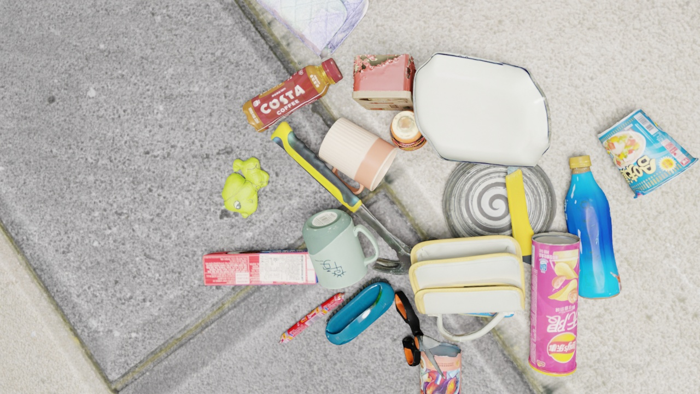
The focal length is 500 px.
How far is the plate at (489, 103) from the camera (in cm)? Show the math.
Edge pixels: (413, 109), (548, 110)
Actual size across the line of sight: about 20.1 cm
Size in pixels = sqrt((548 - 413)^2 + (110 - 109)^2) = 135 px
Depth = focal length * actual size / size in pixels = 500 * 20.1 / 135 = 74.4 cm
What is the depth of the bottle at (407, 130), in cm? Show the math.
Edge pixels: (399, 112), (416, 149)
Actual size across the line of sight: about 6.4 cm
Size in pixels = sqrt((416 - 399)^2 + (149 - 112)^2) = 41 px
Depth = focal length * actual size / size in pixels = 500 * 6.4 / 41 = 78.0 cm
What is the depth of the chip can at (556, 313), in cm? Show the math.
Edge pixels: (556, 232), (552, 375)
Actual size across the line of sight: about 22.1 cm
Size in pixels = sqrt((556 - 552)^2 + (375 - 232)^2) = 143 px
Depth = focal length * actual size / size in pixels = 500 * 22.1 / 143 = 77.3 cm
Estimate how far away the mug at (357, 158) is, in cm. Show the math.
Edge pixels: (325, 134), (387, 171)
Actual size across the line of sight: about 12.0 cm
Size in pixels = sqrt((387 - 325)^2 + (171 - 134)^2) = 72 px
Depth = focal length * actual size / size in pixels = 500 * 12.0 / 72 = 83.3 cm
